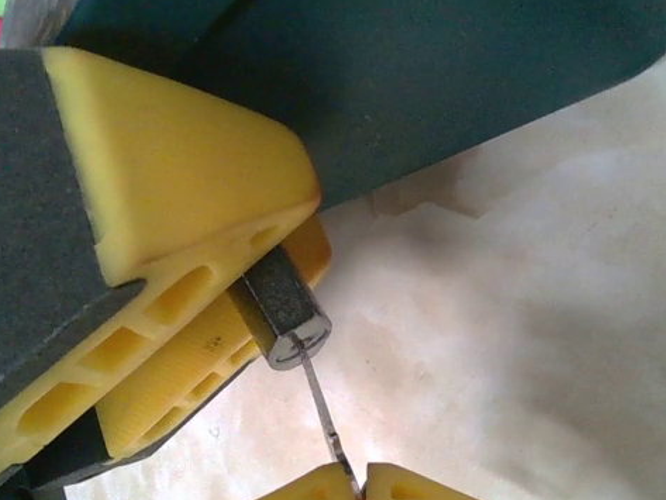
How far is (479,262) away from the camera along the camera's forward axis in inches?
4.97

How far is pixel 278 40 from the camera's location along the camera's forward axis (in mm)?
86

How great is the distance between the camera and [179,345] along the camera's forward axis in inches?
4.05

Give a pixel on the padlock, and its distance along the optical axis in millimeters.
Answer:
(285, 313), 90 millimeters

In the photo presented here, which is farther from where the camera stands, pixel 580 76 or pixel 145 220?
pixel 580 76

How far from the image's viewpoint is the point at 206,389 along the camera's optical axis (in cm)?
11.7

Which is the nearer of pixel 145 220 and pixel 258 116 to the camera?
pixel 145 220

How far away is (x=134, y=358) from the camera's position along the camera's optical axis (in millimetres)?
76

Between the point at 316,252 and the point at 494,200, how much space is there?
0.044m

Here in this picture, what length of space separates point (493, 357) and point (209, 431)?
131mm

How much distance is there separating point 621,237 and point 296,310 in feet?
0.206

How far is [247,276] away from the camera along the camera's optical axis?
0.091 meters

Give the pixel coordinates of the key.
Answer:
[323,406]

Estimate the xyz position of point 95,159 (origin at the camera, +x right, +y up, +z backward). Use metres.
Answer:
(-0.026, 0.010, -0.063)

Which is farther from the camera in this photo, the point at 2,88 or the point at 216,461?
the point at 216,461

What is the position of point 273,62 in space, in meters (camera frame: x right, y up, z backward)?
(-0.009, 0.030, -0.091)

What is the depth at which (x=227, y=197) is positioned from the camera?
7.4 cm

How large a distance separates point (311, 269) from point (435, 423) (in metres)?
0.050

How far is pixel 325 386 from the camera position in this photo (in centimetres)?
16.2
